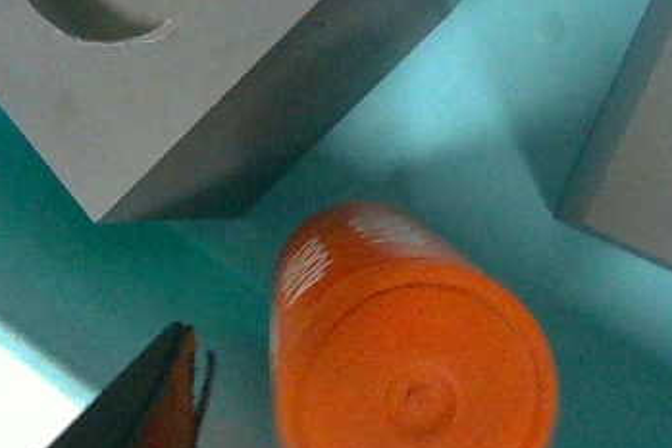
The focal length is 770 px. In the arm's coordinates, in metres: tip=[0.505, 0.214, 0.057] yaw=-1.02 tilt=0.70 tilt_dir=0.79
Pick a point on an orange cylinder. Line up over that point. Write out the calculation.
Orange cylinder: at (414, 379)
Where the gripper would land: (418, 326)
Error right in the image ≈ -0.001 m
Error up in the image ≈ -0.008 m
Image right, in the arm's axes = (cos(yaw), sin(yaw)) = (cos(-1.02), sin(-1.02)) = (0.523, -0.852)
Image up, in the arm's axes = (-sin(yaw), cos(yaw)) = (0.852, 0.523)
Move = error right · image right + error up · image up = -0.001 · (0.523, -0.852) + (-0.008) · (0.852, 0.523) = (-0.007, -0.003) m
Target = tip + move = (0.505, 0.214) + (-0.007, -0.003) = (0.498, 0.211) m
Distance to move = √((-0.007)² + (-0.003)²) = 0.008 m
Lined up already (within 0.02 m)? 0.008 < 0.02, so yes
